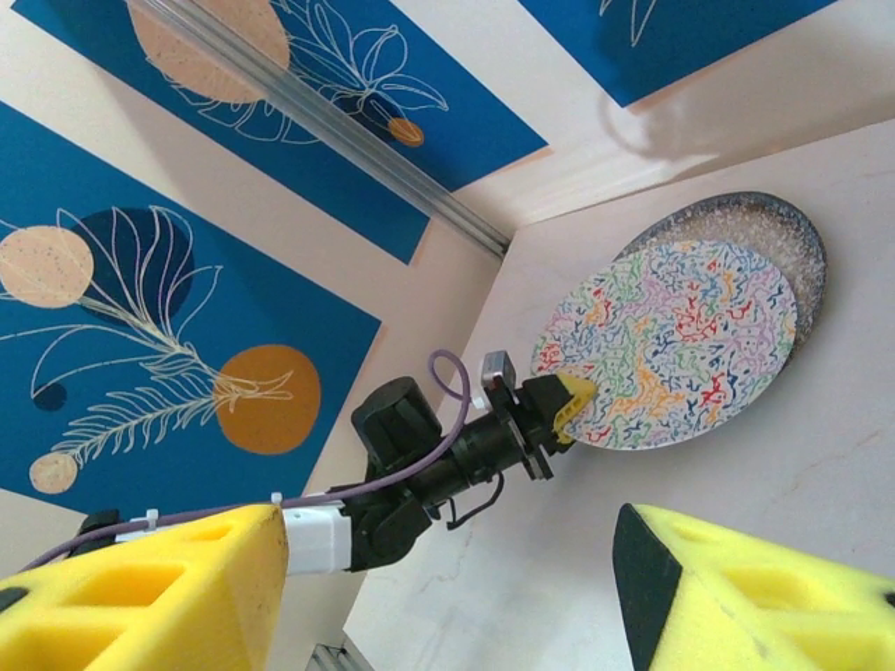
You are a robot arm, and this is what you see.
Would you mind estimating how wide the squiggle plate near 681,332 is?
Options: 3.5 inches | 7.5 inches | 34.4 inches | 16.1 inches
7.5 inches
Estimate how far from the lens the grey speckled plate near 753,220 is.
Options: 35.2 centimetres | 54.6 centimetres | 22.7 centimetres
54.6 centimetres
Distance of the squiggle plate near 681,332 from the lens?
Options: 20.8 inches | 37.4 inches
20.8 inches
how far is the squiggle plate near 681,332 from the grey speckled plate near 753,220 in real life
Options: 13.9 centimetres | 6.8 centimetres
13.9 centimetres
